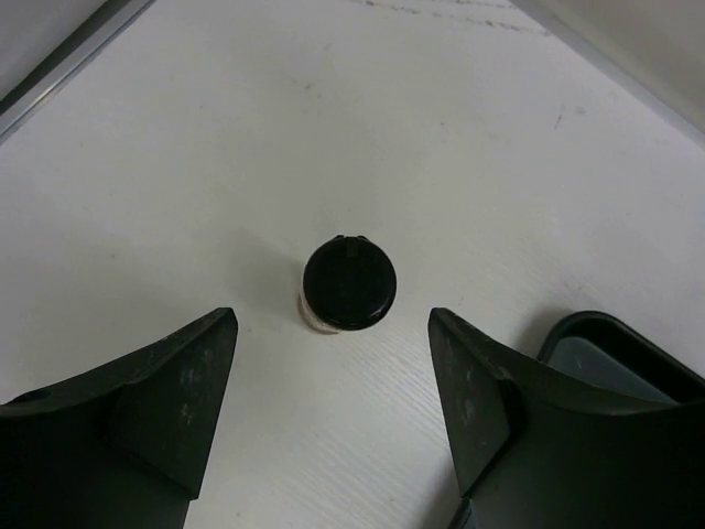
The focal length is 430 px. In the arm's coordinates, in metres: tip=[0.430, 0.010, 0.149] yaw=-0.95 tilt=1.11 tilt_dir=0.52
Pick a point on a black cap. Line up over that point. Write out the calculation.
Black cap: pixel (349, 283)
Spot straight below the gripper: (317, 327)
Gap right in the picture ≈ 0.013 m
Gap up in the picture ≈ 0.018 m
Picture right, in the arm's axes = (cos(yaw), sin(yaw)) = (cos(-0.95), sin(-0.95)) = (0.582, -0.813)
Picture up, in the arm's axes = (-sin(yaw), cos(yaw)) = (0.813, 0.582)
Move = gap right * picture right + gap up * picture up = 0.013 * (0.582, -0.813) + 0.018 * (0.813, 0.582) = (0.022, 0.000) m
Goal = tip + move = (0.430, 0.010) + (0.022, 0.000) = (0.452, 0.010) m
Length of the move = sqrt(0.022^2 + 0.000^2) = 0.022 m
Lined up before moving (within 0.02 m)? 0.022 >= 0.02, so no
